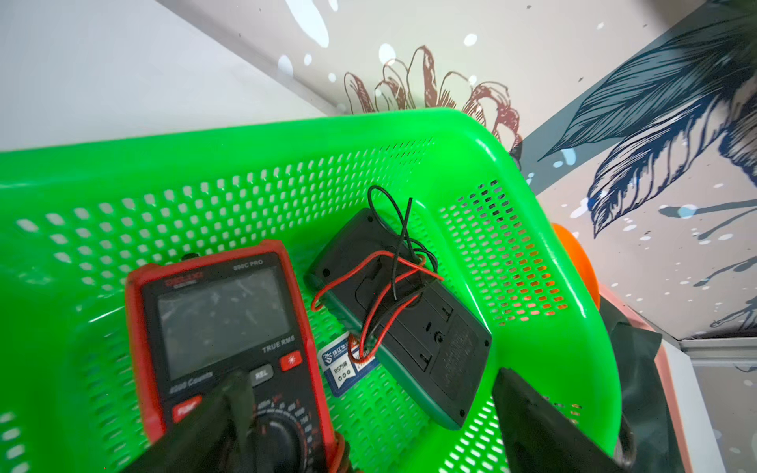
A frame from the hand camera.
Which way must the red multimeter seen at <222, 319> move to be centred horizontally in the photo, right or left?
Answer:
right
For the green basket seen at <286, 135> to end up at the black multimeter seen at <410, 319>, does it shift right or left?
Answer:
right
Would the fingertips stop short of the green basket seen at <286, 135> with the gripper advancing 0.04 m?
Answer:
yes
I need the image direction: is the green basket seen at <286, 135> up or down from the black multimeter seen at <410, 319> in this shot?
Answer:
up
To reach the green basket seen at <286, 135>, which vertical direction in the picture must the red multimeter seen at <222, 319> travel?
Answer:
up
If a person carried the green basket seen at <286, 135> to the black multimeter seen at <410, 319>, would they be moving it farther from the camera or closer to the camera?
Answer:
farther
